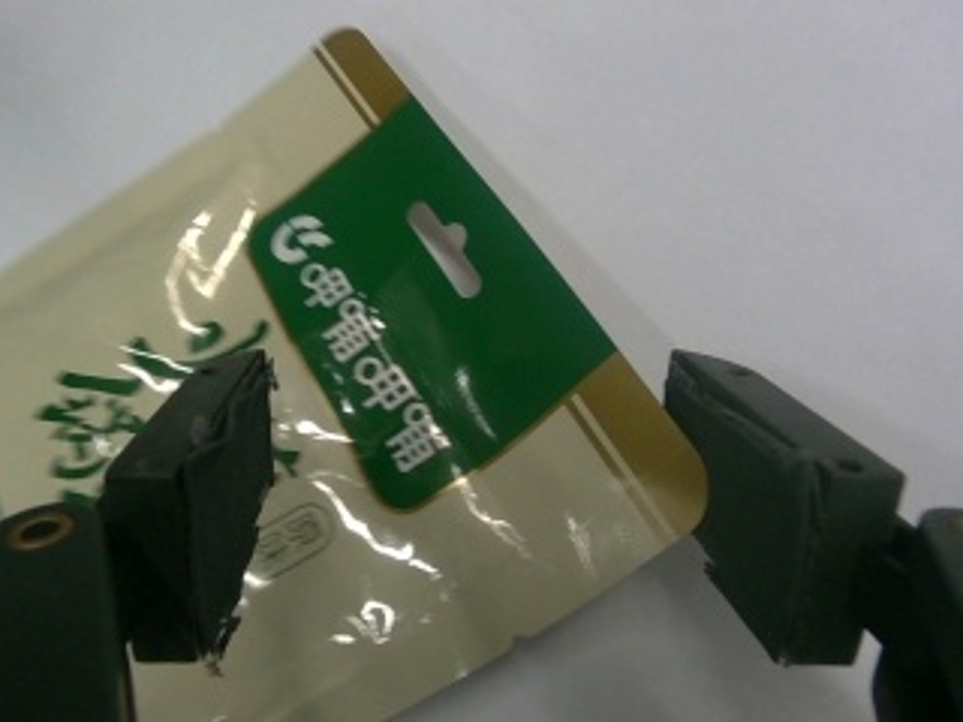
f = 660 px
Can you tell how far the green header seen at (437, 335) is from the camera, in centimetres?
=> 12.0
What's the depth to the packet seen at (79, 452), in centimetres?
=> 12.6
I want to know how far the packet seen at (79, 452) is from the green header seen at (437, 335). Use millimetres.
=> 73
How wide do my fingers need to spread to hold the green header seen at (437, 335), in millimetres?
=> 47
